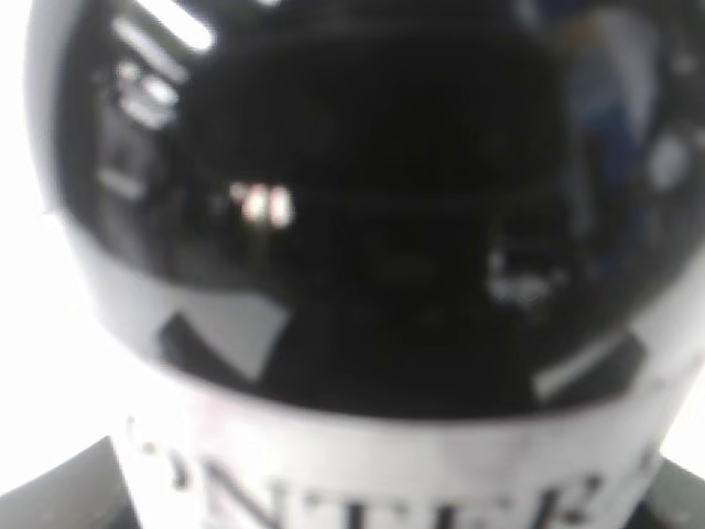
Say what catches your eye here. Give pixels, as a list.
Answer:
- bottle [353,220]

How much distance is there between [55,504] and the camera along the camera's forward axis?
0.214 feet
